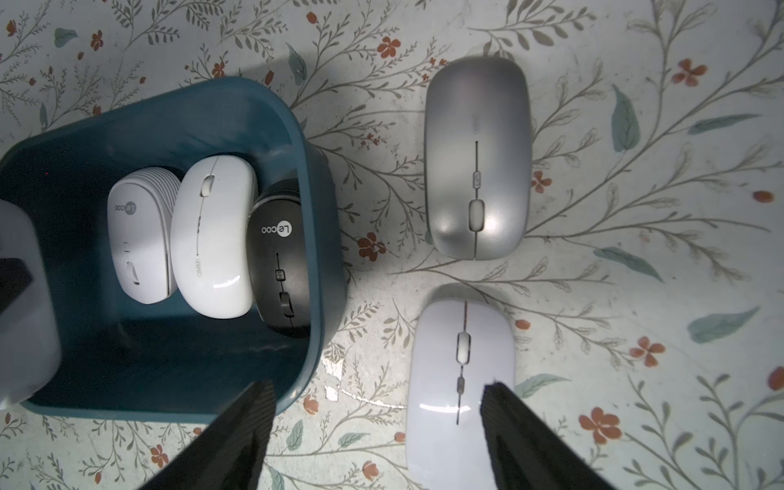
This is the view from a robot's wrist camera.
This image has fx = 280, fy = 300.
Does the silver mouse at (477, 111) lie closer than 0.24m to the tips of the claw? Yes.
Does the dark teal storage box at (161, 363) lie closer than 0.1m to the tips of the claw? No.
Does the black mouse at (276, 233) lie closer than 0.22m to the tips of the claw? Yes.
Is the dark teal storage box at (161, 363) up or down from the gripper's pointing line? Down.
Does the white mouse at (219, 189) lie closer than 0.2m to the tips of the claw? Yes.
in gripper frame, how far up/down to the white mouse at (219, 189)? Up 0.034m.
